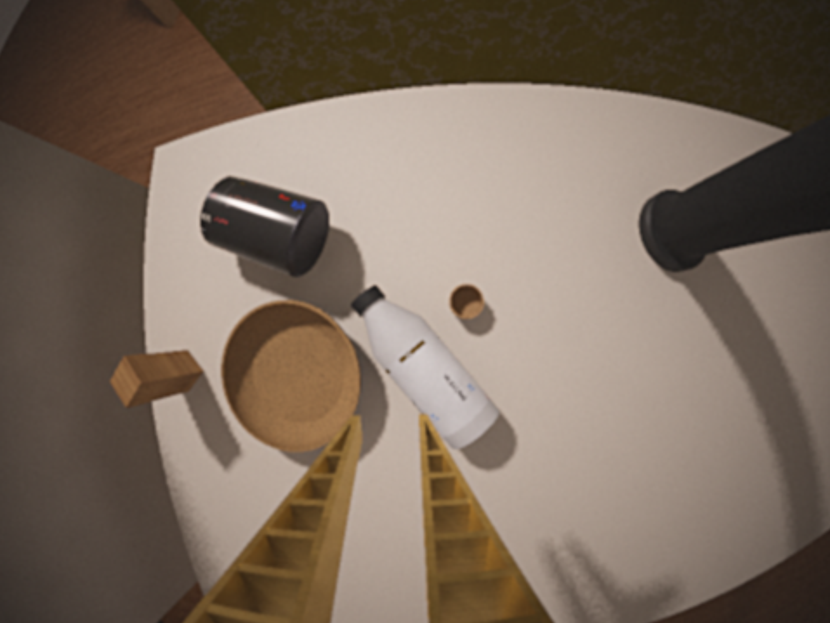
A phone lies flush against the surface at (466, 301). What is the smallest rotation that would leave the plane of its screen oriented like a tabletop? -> 1 degree
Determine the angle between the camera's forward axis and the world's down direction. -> 4 degrees
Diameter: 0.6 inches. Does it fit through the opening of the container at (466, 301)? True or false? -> true
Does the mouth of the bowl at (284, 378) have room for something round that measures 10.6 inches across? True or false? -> false
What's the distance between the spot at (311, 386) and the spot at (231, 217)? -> 6.9 inches
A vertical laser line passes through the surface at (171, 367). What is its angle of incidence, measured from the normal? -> 90 degrees
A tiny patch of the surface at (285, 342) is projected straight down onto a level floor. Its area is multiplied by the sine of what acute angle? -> 90 degrees
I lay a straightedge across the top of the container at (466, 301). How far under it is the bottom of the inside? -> 0.7 inches
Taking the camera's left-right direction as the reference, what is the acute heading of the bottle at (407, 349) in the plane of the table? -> 50 degrees
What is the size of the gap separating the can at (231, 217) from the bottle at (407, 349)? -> 2.1 inches
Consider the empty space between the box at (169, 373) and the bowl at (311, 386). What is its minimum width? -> 1.8 inches
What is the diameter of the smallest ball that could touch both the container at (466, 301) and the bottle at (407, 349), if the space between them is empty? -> 0.9 inches
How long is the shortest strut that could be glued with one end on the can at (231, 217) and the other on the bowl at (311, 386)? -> 0.8 inches
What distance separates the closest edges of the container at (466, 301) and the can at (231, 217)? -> 5.2 inches
